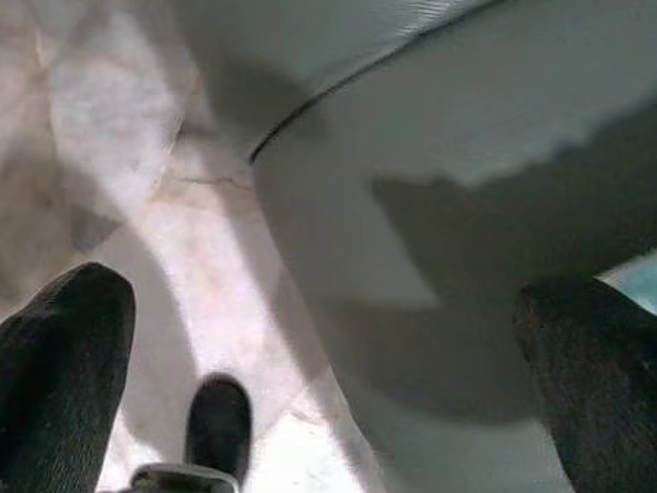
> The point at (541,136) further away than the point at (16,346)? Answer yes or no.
yes
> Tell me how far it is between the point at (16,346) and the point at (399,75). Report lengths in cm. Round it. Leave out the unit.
19
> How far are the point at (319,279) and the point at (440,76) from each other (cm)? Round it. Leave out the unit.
10
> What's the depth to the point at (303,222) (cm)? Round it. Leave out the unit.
26
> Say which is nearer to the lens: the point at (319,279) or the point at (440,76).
point at (440,76)
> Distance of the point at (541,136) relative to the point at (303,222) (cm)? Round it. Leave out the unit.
10
